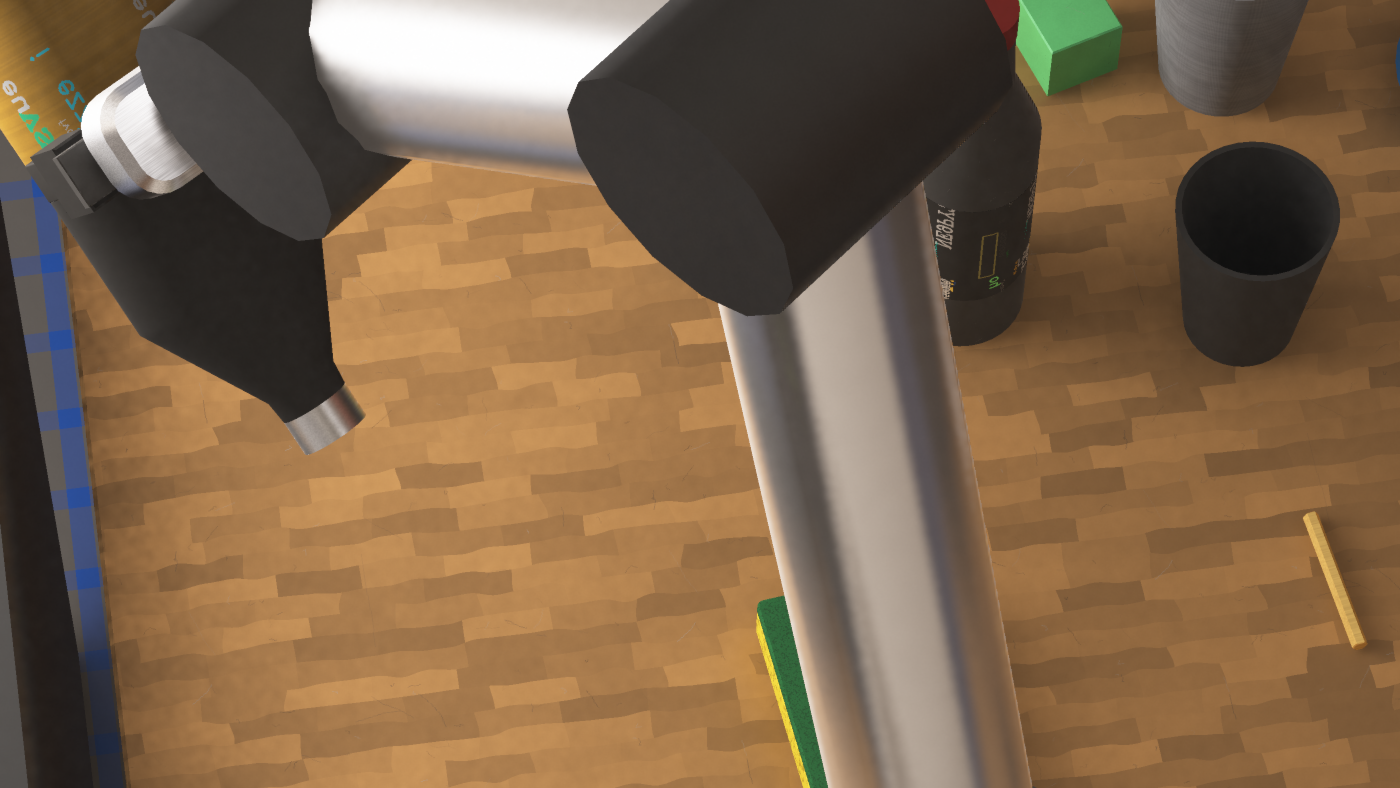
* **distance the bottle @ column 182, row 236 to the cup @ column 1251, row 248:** 1.9 feet
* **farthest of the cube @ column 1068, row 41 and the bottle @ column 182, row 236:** The cube
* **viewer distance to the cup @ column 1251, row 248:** 8.8 feet
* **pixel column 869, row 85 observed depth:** 6.2 feet
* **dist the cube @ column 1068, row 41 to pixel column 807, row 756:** 1.3 feet
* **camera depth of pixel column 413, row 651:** 8.6 feet
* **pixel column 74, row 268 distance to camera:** 8.9 feet
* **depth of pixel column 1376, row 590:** 8.6 feet
